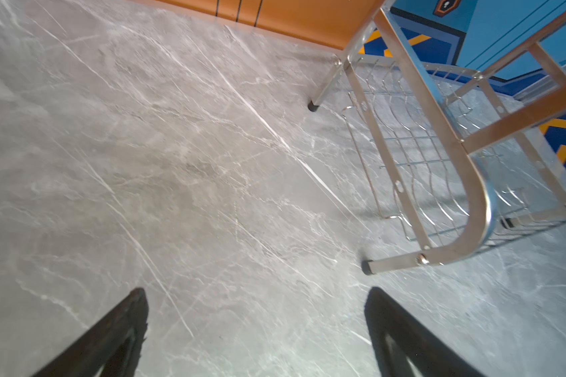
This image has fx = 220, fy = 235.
[request] Do we move right or left to line up with the dish rack located at (474, 192)?
[reply] right
[request] Along the gripper's pointing direction, would the dish rack located at (474, 192) lie beyond a 4 centimeters advance? Yes or no?
[reply] yes
